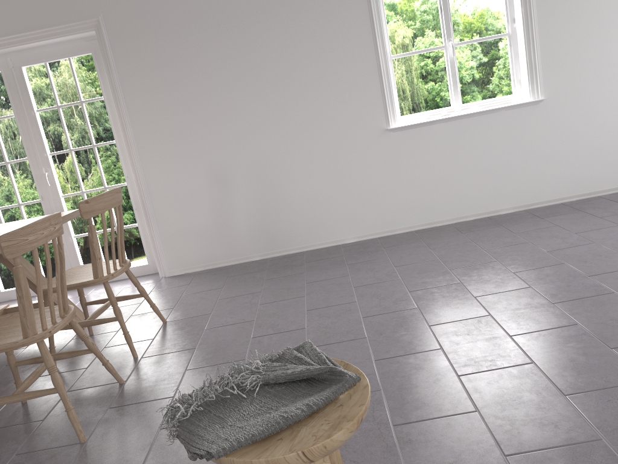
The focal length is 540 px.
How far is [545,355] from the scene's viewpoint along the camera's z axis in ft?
7.05

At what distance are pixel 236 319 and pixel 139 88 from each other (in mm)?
2089

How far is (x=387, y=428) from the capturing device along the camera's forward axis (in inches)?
74.1

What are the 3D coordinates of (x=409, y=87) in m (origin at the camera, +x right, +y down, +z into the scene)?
(0.82, -1.18, 4.37)

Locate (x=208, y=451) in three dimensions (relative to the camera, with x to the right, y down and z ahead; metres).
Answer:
(-0.20, 0.45, 1.09)

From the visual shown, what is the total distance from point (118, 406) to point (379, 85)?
2.96m

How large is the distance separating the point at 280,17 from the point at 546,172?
2438 millimetres

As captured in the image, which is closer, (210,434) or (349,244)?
(210,434)

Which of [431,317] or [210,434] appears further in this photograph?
[431,317]

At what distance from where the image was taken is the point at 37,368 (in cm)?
241

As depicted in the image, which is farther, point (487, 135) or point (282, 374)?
point (487, 135)

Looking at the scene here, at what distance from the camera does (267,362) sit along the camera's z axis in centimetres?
142

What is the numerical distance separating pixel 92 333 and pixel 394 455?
2.38 m

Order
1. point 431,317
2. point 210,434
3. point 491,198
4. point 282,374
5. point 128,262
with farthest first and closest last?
point 491,198 > point 128,262 > point 431,317 > point 282,374 > point 210,434

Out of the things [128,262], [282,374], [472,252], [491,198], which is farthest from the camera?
[491,198]

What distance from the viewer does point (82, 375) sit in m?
2.83

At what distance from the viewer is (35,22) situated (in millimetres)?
4038

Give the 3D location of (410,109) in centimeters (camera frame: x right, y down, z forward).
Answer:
(83, -101, 441)

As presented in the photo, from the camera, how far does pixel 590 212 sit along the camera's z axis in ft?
13.0

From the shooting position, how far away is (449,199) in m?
4.37

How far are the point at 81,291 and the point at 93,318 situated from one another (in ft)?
1.16

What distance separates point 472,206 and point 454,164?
38 cm

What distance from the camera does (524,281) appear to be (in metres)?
2.93
